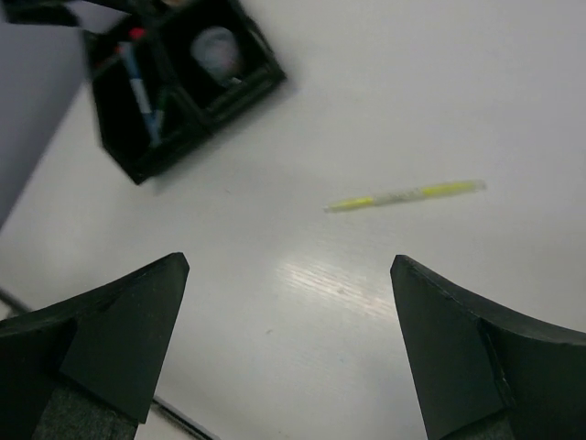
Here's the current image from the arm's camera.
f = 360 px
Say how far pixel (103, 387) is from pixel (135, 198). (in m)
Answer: roughly 0.454 meters
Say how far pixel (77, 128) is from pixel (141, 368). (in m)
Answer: roughly 0.653 meters
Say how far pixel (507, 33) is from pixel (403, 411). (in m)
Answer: roughly 0.379 meters
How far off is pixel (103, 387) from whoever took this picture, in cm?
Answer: roughly 9.0 centimeters
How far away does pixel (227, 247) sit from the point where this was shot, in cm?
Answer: roughly 41.0 centimeters
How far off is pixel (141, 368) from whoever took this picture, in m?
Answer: roughly 0.111 meters
